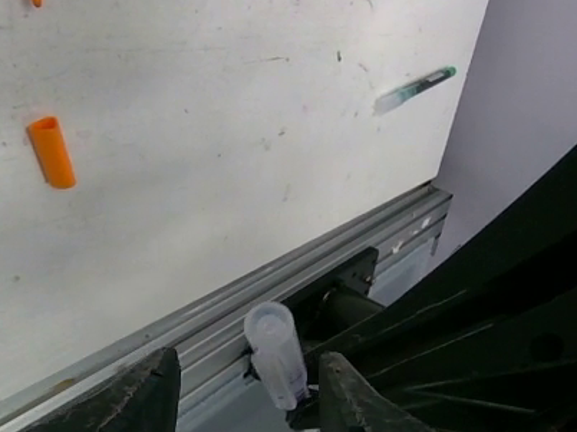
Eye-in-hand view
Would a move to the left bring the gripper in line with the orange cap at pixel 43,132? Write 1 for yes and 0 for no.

1

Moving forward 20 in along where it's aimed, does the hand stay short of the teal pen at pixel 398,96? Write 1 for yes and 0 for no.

0

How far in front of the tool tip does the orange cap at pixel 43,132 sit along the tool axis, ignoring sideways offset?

4.9 in

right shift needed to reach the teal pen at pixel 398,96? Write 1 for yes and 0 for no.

1

